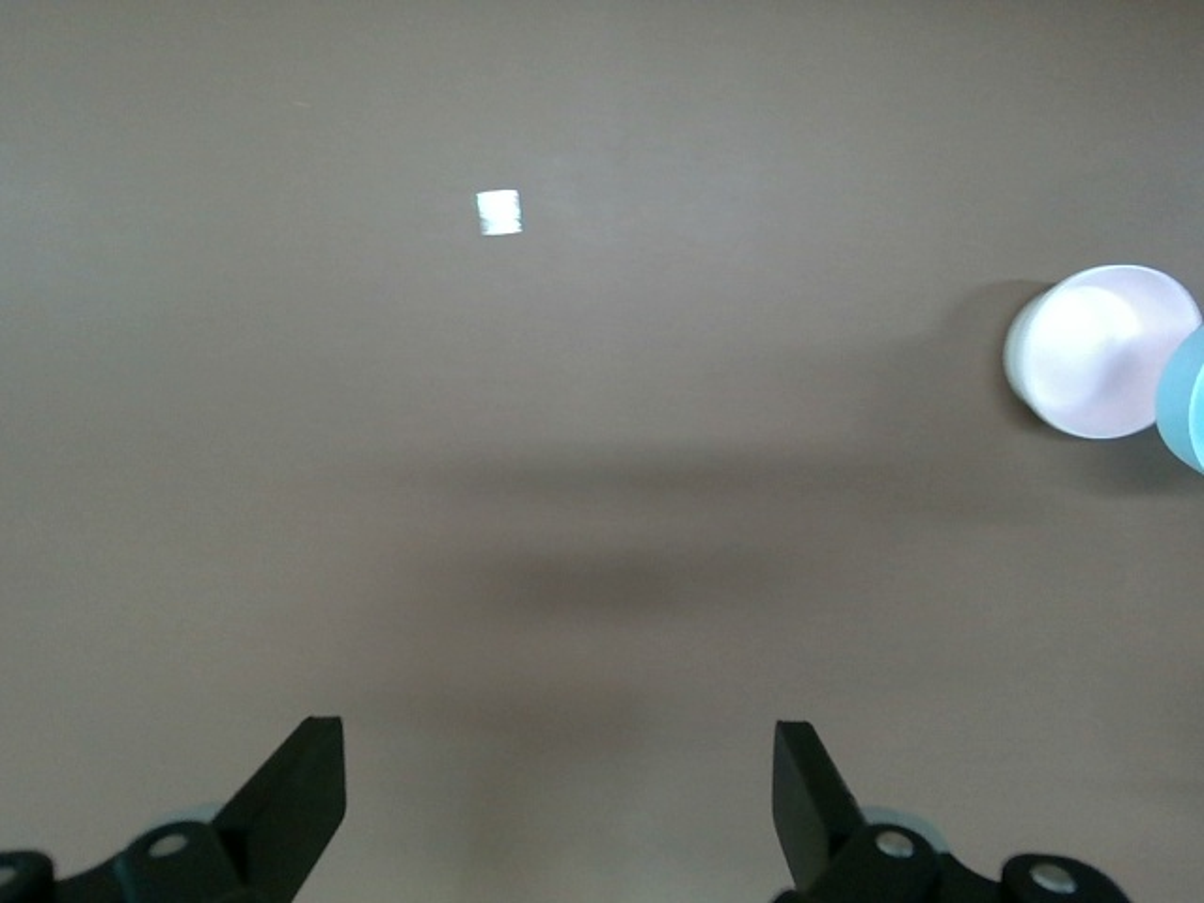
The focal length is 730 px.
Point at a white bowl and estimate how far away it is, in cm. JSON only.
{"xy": [1088, 348], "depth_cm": 52.7}
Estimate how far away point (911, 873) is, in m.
0.097
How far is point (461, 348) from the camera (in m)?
0.554
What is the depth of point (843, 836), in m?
0.112
